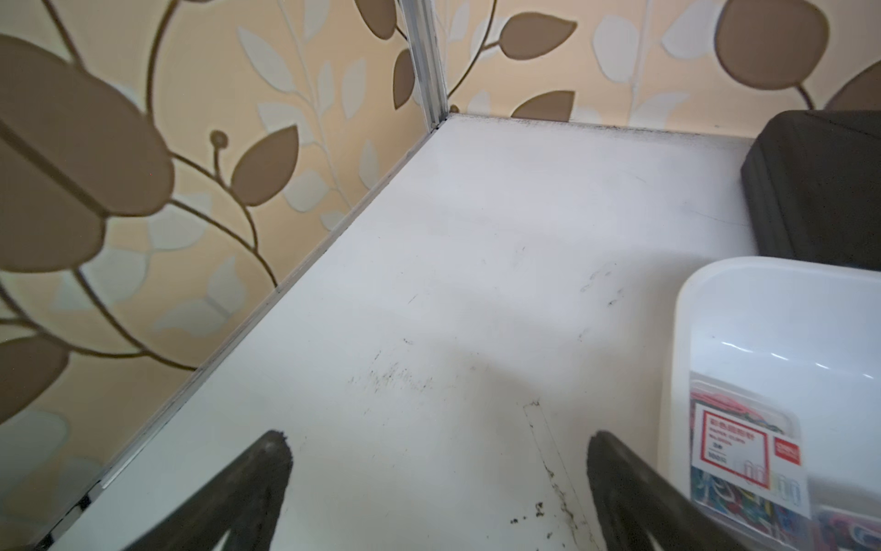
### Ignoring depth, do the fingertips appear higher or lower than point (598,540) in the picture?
higher

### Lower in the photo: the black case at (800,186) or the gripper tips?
the gripper tips

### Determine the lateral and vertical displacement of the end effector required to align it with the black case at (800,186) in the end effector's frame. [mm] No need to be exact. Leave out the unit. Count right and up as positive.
+272, +39

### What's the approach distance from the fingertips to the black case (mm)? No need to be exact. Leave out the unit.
172

